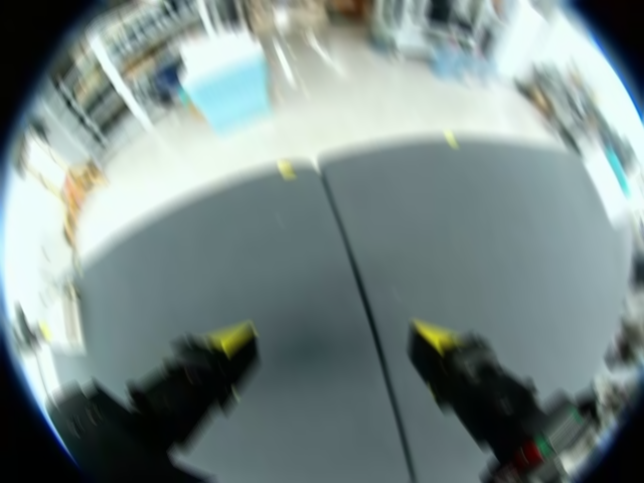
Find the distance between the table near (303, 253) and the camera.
0.229 m

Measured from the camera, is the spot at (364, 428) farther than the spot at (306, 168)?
no

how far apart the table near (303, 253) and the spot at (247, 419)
0.207 m

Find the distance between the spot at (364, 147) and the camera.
0.273 m

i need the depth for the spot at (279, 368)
0.192 m

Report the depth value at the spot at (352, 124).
1.323 m

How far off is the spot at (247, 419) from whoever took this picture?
0.172 m

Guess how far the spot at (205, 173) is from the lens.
1.193 m

